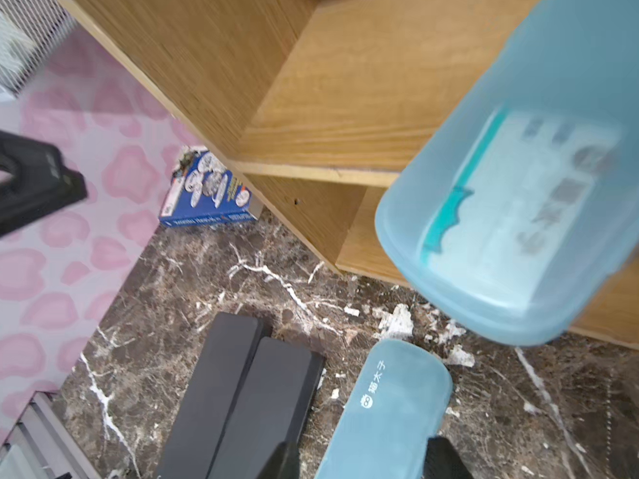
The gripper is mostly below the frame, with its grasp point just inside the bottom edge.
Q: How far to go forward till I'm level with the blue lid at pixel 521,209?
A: About 3.5 centimetres
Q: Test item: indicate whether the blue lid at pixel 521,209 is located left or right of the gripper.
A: Right
